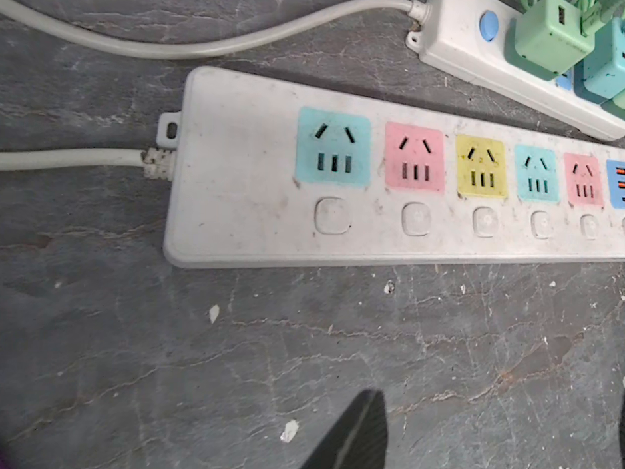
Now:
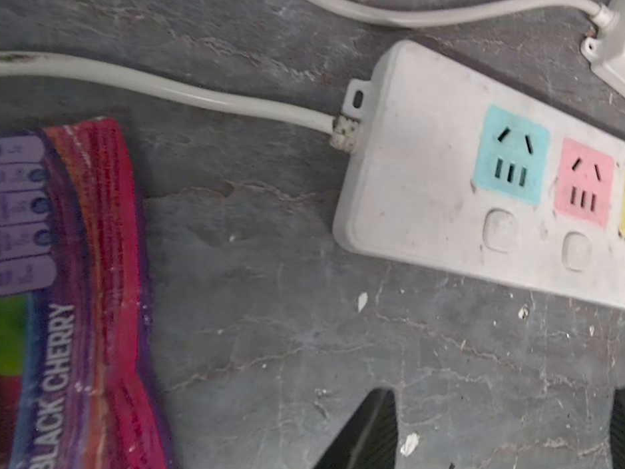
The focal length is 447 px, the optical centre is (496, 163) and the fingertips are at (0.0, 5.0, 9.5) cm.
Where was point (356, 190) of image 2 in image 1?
[172, 209]
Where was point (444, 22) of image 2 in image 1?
[254, 44]
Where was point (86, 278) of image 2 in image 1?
out of view
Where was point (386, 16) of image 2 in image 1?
[190, 50]
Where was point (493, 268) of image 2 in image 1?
[330, 249]
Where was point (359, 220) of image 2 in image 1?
[177, 234]
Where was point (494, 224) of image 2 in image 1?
[324, 210]
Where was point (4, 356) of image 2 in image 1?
out of view
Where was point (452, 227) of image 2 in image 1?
[279, 222]
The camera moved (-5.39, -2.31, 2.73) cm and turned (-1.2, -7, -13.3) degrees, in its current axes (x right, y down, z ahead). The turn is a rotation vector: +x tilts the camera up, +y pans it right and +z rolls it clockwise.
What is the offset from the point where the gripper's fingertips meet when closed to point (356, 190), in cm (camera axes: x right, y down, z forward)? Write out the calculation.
Match in image 1: (172, 209)
Lens distortion: small
Corrected for the turn = (172, 209) rotated by (1.2, 7, 13.3) degrees = (248, 133)
Disparity in x = 248 - 356 = -108 px
Pixels from centre = 248 - 496 = -248 px
Depth = (focal length · move right - pixels from centre · move ahead) / disparity = (447 · (-5.39) - (-248) · 2.73) / (-108) = (-2409.33 - (-677.04)) / (-108) = -1732.29 / (-108) = 16.0 cm
Right of the camera = (x - centre x) · depth / focal length = (356 - 496) · 16.0 / 447 = -5.0 cm
Down from the camera = (y - centre y) · depth / focal length = (190 - 163) · 16.0 / 447 = 1.0 cm
Offset = (right, down, depth) - fingertips = (-5.0, 1.0, 16.0) - (0.0, 5.0, 9.5) = (-5.0, -4.0, 6.5) cm
Between the fingers? no
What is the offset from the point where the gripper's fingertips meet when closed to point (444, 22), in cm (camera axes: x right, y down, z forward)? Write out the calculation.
Match in image 1: (254, 44)
Lens distortion: small
Corrected for the turn = (254, 44) rotated by (1.2, 7, 13.3) degrees = (351, -4)
Disparity in x = 351 - 444 = -93 px
Pixels from centre = 351 - 496 = -145 px
Depth = (focal length · move right - pixels from centre · move ahead) / disparity = (447 · (-5.39) - (-145) · 2.73) / (-93) = (-2409.33 - (-395.85)) / (-93) = -2013.48 / (-93) = 21.7 cm
Right of the camera ≈ -2.5 cm
Down from the camera ≈ -6.3 cm
Offset = (right, down, depth) - fingertips = (-2.5, -6.3, 21.7) - (0.0, 5.0, 9.5) = (-2.5, -11.3, 12.2) cm
Between the fingers? no
